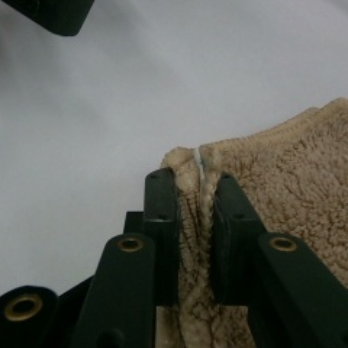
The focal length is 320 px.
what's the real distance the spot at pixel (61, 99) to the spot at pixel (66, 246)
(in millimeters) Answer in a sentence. It's about 89 millimeters.
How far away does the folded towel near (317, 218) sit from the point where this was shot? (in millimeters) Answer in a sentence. The camera is 99 millimeters from the folded towel near (317, 218).
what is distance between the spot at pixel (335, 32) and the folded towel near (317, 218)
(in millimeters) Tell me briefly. ~147 millimeters
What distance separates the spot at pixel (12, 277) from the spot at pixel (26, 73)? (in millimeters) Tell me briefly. Around 127 millimeters.
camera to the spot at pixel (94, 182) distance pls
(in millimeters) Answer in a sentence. I'd say 150 millimeters.
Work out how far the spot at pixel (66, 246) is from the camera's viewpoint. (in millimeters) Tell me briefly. About 135 millimeters.
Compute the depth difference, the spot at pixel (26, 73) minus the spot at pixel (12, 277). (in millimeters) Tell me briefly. Around 64 millimeters deeper.
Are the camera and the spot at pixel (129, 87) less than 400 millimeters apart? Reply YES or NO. YES
